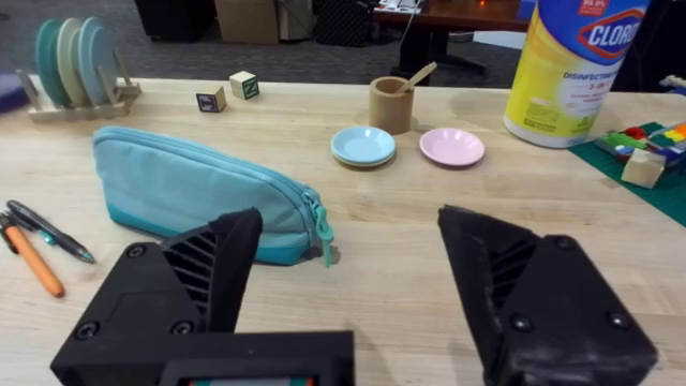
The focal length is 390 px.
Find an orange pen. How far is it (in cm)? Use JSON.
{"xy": [19, 246], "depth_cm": 36.5}
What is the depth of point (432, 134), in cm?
50.7
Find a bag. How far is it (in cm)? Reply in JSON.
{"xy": [175, 183], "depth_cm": 34.1}
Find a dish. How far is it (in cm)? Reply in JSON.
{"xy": [451, 146], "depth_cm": 49.4}
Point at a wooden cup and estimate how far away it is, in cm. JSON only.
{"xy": [389, 103], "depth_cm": 49.7}
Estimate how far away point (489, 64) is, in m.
2.739
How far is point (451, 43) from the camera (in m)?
3.048
